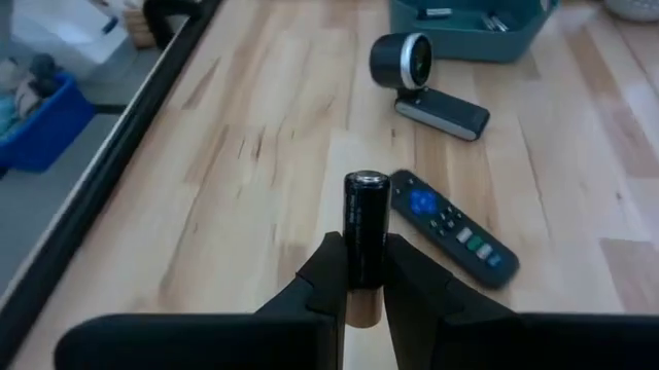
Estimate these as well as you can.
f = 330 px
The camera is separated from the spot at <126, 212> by 13.5 inches.
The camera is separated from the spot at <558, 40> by 18.7 inches.
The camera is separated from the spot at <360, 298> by 4.0 inches.
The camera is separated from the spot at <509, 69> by 17.4 inches.
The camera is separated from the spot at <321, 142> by 15.2 inches.
